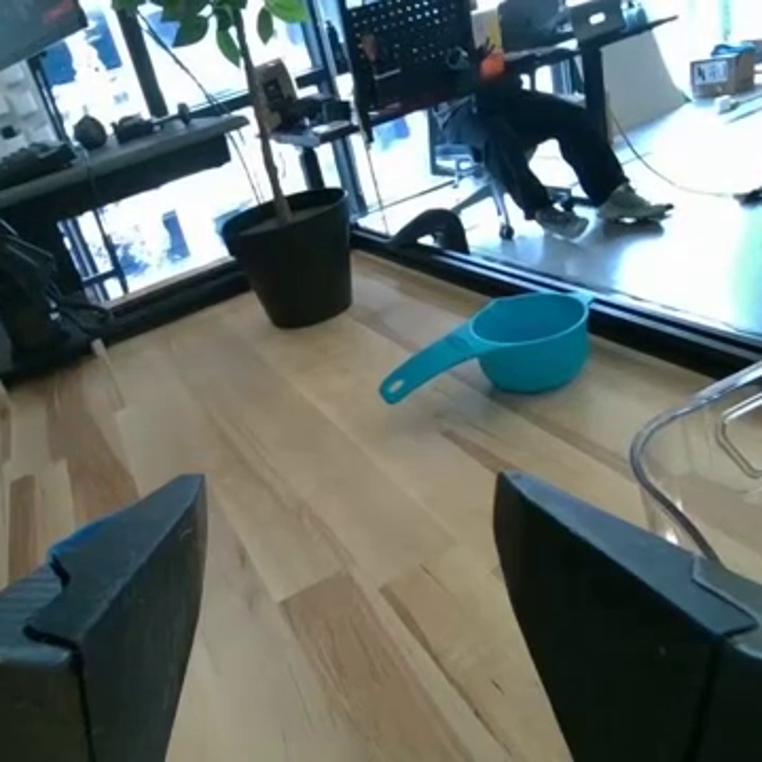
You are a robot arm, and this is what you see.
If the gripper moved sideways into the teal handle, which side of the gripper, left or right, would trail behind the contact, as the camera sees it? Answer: left
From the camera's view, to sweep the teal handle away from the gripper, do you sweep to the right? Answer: yes
